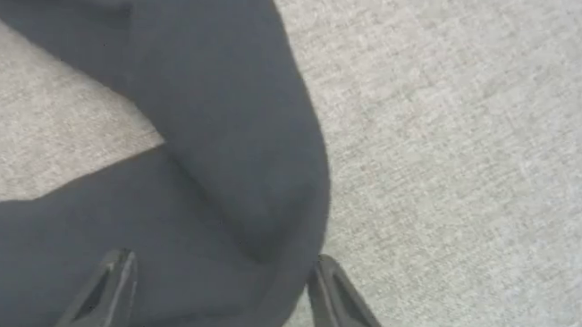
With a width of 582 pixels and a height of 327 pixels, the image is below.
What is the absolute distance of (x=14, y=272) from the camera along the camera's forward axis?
0.355 ft

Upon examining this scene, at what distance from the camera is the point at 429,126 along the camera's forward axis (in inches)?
5.60

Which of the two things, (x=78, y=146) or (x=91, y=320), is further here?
(x=78, y=146)

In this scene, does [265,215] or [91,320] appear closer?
[91,320]

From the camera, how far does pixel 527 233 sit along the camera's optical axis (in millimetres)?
142

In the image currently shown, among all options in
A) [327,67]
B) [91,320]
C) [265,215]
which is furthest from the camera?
[327,67]

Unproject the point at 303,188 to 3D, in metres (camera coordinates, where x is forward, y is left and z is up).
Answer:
(0.123, -0.003, -0.007)

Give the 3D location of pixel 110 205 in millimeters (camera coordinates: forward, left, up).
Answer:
(123, 53, -12)

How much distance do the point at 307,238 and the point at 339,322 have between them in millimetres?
35

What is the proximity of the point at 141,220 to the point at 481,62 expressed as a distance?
0.112 meters

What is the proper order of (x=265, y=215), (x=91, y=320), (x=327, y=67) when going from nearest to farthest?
1. (x=91, y=320)
2. (x=265, y=215)
3. (x=327, y=67)

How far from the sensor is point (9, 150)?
12.6cm

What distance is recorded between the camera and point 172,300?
0.115m

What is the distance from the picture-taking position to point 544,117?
5.88 inches

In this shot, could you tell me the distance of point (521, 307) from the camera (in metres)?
0.138

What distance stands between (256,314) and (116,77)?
0.083 meters

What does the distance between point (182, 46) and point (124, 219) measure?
5.3cm

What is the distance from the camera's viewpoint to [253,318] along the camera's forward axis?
0.118m

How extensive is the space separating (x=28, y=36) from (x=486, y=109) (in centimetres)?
14.2

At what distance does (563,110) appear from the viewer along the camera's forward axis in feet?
0.496

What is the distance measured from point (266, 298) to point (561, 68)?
114 mm

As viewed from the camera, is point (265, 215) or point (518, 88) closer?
point (265, 215)

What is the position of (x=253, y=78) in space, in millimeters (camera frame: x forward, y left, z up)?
(129, 11, 24)
